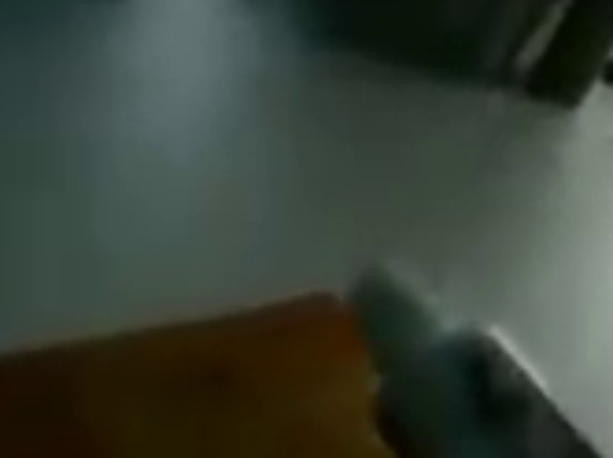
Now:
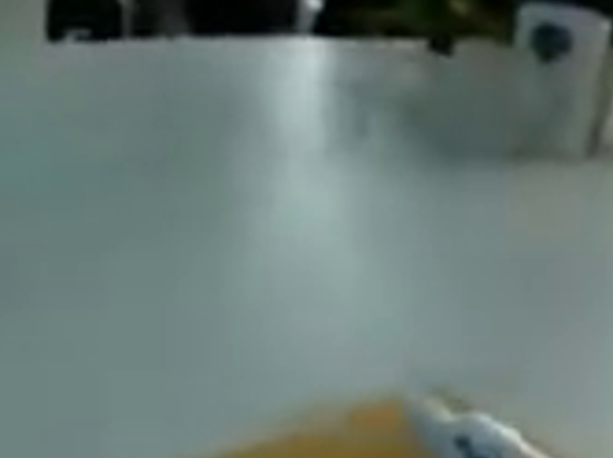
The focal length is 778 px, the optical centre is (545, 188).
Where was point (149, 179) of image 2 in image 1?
out of view
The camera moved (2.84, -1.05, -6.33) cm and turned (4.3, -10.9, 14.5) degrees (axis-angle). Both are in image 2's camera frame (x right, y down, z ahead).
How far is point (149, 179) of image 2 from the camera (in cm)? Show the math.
In image 1: out of view, so can't triangulate
Depth ≈ 48.4 cm
